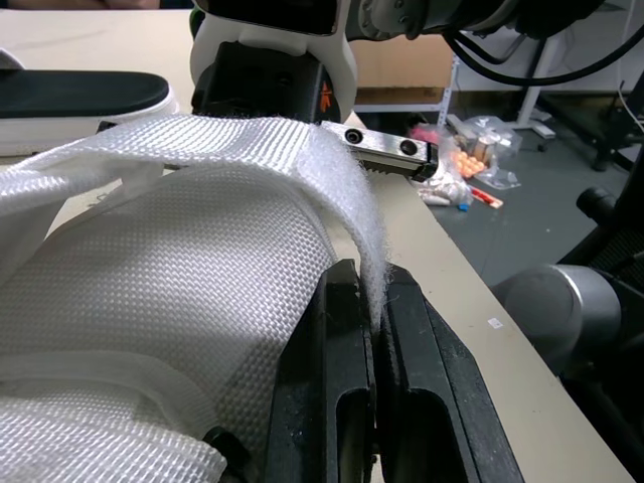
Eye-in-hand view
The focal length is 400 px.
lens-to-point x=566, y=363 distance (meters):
0.310
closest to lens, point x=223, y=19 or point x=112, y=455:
point x=112, y=455
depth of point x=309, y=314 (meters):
0.072
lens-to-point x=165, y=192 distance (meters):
0.104
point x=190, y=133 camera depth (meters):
0.074
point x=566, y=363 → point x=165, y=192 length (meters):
0.331
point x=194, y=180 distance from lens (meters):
0.103
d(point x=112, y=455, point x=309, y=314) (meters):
0.041
